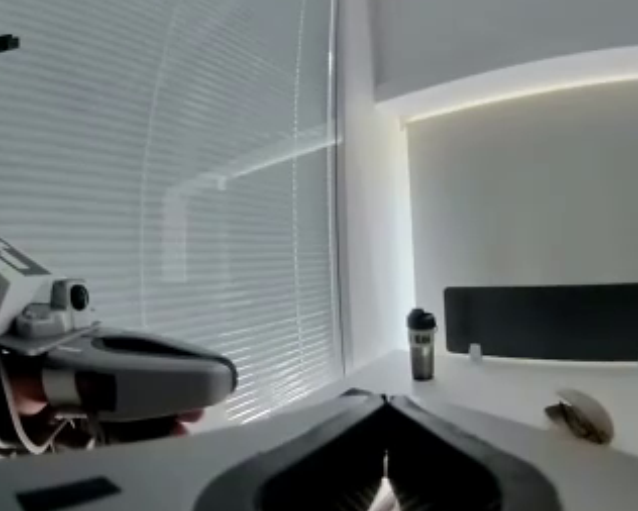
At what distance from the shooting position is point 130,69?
559 millimetres

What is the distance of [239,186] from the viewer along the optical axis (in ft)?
2.515

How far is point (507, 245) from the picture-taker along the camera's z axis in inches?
38.63

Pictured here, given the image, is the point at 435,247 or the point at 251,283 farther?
the point at 435,247

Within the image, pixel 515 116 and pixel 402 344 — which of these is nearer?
pixel 515 116

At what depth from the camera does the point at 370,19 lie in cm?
119.7

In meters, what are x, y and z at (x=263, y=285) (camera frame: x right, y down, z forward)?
(-0.146, 0.079, 0.810)

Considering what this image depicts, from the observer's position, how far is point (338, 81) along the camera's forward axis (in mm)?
1027

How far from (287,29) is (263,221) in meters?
0.646

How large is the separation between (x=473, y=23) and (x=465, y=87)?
0.288 m

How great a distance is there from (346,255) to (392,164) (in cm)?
50.5

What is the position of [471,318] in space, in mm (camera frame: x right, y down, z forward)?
(499, 216, 913)

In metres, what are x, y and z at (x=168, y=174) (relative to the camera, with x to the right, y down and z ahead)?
(-0.329, -0.169, 0.639)

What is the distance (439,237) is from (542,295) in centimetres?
49.5

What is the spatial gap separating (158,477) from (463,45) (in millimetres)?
1372

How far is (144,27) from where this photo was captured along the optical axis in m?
0.564

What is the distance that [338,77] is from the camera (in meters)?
1.028

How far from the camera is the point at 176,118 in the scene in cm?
64.4

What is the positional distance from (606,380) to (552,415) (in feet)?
0.960

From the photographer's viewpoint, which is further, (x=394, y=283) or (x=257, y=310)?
(x=394, y=283)

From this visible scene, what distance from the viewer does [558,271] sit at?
2.816 ft
